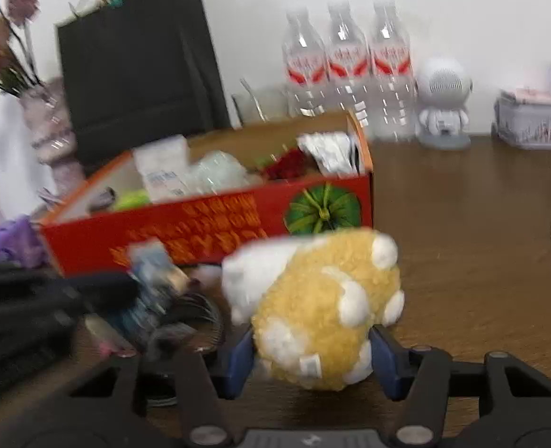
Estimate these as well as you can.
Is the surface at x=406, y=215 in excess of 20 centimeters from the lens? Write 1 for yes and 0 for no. 1
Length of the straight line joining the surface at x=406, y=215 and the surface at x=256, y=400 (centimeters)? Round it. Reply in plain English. A straight line from the surface at x=406, y=215 to the surface at x=256, y=400 would be 22 centimeters long.
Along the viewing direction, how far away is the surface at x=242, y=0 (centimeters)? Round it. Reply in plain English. From the lens, the surface at x=242, y=0 is about 47 centimeters away.
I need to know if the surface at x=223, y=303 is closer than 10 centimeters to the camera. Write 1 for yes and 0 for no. 0
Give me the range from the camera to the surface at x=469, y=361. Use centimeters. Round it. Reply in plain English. Measured from the camera, the surface at x=469, y=361 is 16 centimeters away.
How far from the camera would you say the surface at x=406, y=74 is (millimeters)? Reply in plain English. The camera is separated from the surface at x=406, y=74 by 437 millimeters.
